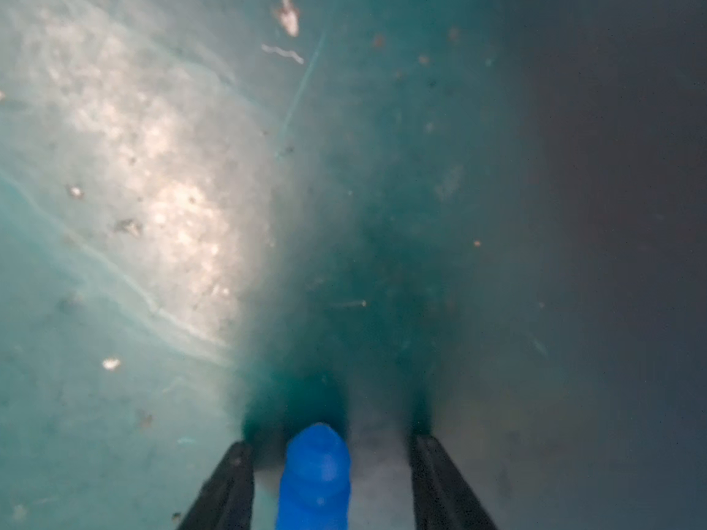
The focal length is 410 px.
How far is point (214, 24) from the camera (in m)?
0.071
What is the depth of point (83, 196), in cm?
8.1
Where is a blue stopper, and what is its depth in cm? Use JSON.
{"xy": [317, 481], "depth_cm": 8.6}
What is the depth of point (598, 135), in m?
0.073
